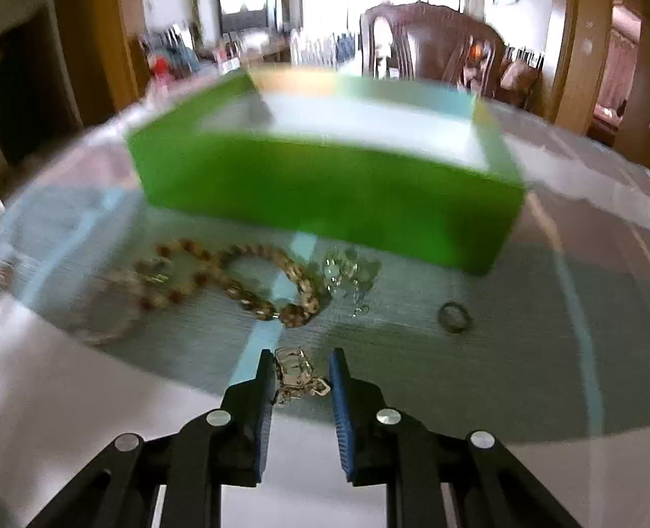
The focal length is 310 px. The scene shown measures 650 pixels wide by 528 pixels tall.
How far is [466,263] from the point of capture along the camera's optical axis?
0.187 meters

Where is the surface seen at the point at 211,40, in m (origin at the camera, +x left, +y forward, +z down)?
(1.380, 3.033, -2.898)

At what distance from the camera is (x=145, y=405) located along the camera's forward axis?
4.93 inches

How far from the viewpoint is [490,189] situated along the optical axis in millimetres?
146

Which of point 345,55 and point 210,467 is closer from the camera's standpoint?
point 210,467

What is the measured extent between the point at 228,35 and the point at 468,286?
15.163 ft

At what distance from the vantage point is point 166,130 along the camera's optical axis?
22.9 cm

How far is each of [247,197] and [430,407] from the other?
167mm

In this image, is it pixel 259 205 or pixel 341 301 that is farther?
pixel 259 205

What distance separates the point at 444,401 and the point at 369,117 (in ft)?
0.969

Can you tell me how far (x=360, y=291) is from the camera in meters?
0.180

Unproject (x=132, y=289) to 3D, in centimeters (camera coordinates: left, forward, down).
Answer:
(12.5, 17.5, 1.5)

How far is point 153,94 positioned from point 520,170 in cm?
324.2

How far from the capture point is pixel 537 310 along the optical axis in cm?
17.2

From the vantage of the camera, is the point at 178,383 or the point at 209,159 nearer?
the point at 178,383

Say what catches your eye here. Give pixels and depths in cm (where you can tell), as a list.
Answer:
- beaded bracelets (228,279)
- green box (329,194): 18.1 cm

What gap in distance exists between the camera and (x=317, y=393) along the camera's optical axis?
0.126 metres

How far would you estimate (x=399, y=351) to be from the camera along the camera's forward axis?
154mm
